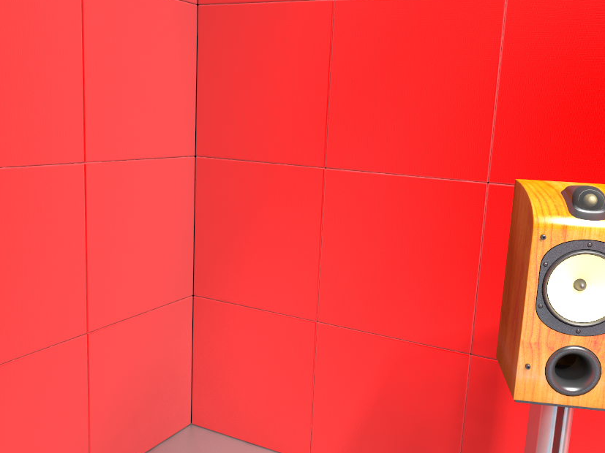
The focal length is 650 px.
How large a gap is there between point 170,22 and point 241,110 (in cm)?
35

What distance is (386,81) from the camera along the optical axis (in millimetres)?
1884

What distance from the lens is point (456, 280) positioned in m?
1.86

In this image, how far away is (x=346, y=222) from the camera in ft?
6.58

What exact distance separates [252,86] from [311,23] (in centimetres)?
28

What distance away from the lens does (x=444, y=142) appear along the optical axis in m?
1.83

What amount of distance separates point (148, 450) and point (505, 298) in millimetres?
1405

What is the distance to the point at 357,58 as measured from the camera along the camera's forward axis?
192 centimetres

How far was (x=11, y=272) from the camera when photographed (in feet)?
5.38

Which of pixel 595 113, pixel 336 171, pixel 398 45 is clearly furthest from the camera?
pixel 336 171

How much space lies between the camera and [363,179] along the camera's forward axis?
1959mm

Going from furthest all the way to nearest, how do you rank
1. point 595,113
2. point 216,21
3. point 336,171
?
point 216,21, point 336,171, point 595,113

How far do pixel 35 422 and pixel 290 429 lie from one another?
32.7 inches

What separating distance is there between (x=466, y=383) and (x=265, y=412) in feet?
2.40

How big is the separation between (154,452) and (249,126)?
1.16 meters

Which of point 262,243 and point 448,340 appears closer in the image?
point 448,340

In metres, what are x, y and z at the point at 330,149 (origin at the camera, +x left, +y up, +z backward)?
(-0.09, 0.24, -2.00)

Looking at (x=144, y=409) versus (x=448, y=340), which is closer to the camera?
(x=448, y=340)

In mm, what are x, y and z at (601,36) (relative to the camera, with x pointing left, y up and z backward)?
(-739, 469, -1608)

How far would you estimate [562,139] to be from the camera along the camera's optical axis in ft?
5.51

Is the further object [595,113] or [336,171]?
[336,171]

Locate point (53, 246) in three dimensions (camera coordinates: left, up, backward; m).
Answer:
(0.67, -0.05, -1.75)

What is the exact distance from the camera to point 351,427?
2.09 meters
